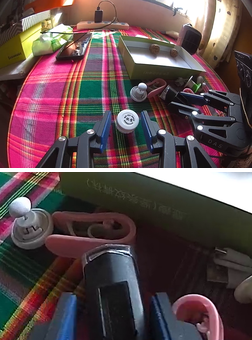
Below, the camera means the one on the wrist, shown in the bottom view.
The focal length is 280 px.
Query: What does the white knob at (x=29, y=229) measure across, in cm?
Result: around 2.3 cm
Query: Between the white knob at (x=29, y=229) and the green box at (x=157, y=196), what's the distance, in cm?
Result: around 7.1 cm
